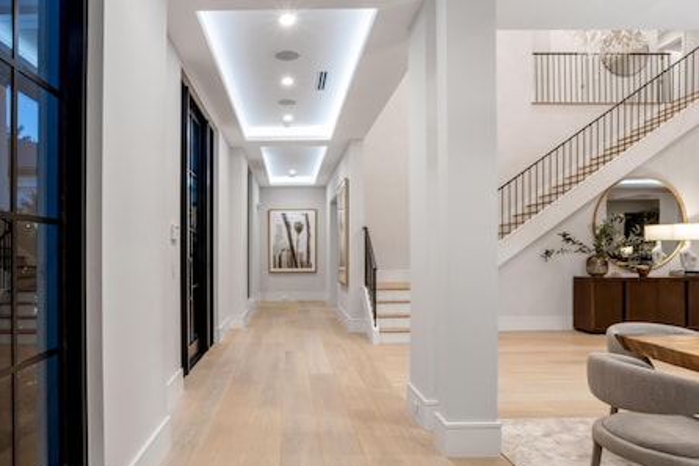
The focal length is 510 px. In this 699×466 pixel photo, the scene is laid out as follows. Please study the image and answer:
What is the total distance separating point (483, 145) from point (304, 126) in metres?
4.40

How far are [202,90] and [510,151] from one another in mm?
5762

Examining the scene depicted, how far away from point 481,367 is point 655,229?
19.3ft

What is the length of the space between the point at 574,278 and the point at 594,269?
31 cm

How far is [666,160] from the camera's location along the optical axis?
7.88 meters

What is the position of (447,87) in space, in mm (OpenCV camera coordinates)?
(528, -800, 2931)

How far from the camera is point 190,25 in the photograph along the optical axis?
11.6ft

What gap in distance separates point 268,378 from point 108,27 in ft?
10.7

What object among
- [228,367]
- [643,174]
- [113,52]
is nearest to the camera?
[113,52]

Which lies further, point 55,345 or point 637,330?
point 637,330

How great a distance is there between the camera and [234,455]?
8.88ft

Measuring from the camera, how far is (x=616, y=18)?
3.80m

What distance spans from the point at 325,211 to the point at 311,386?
788cm

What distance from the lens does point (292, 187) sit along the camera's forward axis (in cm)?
1181

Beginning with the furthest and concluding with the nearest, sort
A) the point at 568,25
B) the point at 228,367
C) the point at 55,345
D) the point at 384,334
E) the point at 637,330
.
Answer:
the point at 384,334
the point at 228,367
the point at 568,25
the point at 637,330
the point at 55,345

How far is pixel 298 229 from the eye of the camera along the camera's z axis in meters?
11.7

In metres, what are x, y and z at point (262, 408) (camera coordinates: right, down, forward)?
(-0.63, 1.26, 3.57)

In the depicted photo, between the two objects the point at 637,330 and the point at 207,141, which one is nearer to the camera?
the point at 637,330

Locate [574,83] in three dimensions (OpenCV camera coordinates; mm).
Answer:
(3925, -2614, 9627)

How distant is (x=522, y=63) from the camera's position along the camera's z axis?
9.17m

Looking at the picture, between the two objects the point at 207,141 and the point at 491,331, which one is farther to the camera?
the point at 207,141

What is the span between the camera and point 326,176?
10400 mm

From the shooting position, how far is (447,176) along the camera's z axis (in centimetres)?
290
